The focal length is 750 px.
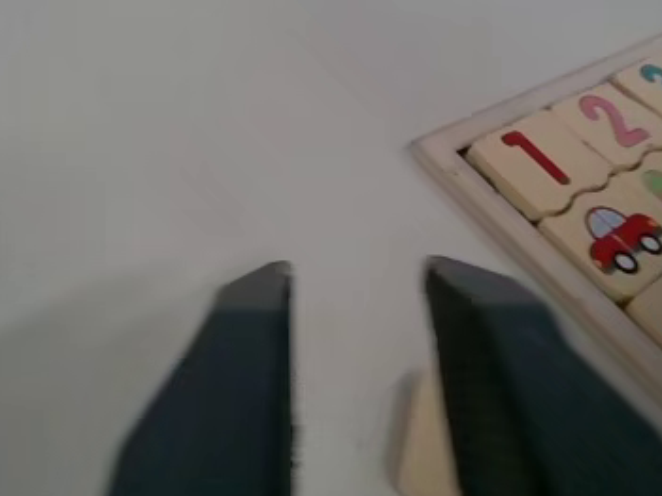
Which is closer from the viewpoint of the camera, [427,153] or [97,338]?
[97,338]

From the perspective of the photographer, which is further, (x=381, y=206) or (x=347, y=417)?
(x=381, y=206)

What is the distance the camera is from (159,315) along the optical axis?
5.82 inches

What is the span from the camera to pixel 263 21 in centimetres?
21.5

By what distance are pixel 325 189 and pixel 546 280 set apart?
0.187 ft

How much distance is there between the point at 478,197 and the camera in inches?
7.50

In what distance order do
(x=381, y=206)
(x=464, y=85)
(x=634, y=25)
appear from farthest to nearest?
(x=634, y=25), (x=464, y=85), (x=381, y=206)

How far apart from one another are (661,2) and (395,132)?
6.18 inches

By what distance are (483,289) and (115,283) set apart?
8.7 cm

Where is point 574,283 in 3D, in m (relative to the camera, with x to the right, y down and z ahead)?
(0.058, 0.008, 0.180)

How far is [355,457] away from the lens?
0.464ft

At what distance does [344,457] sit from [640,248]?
0.10 m

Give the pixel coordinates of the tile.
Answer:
(430, 444)

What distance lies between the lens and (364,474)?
14.0 cm

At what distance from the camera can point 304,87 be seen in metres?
0.20

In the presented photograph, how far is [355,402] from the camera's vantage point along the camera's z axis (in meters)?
0.15

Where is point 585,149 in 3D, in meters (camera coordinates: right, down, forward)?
(0.070, -0.027, 0.209)

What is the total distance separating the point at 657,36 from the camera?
0.27 m
